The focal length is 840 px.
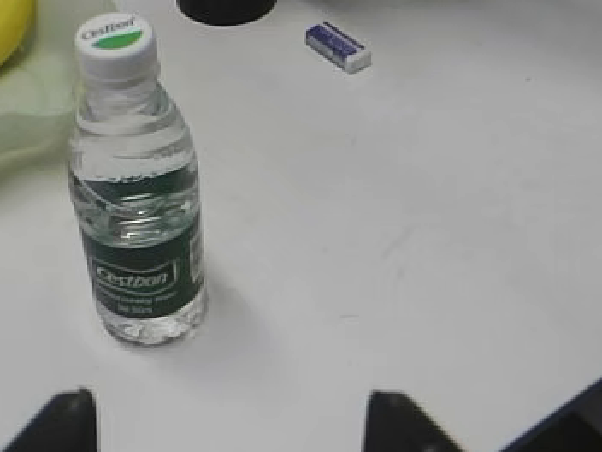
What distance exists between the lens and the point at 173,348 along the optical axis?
1.402 ft

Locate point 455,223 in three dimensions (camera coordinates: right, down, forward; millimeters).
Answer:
(88, -1, 494)

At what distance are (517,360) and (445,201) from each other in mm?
112

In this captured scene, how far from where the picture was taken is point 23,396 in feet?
1.32

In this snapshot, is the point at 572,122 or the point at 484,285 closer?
the point at 484,285

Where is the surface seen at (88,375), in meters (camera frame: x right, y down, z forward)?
(-0.107, 0.075, 0.414)

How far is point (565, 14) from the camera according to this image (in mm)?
640

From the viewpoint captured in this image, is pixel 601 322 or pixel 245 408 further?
pixel 601 322

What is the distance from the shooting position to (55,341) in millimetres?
426

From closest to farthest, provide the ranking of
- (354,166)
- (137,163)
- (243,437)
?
(137,163)
(243,437)
(354,166)

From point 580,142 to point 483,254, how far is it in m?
0.12

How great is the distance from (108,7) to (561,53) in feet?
1.03

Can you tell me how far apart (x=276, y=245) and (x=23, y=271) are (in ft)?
0.47

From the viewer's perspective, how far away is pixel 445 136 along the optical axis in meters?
0.55

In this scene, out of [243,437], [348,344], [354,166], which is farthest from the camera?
[354,166]

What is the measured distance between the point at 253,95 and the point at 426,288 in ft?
0.63

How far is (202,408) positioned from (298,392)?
0.05 m

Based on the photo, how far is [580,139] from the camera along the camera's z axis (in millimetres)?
546

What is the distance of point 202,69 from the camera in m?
0.59

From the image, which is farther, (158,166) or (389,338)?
(389,338)

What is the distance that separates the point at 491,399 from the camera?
0.42 metres

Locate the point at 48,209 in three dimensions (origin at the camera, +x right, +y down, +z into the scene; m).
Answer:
(-0.151, -0.010, 0.491)

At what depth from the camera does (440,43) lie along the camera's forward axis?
61.5cm
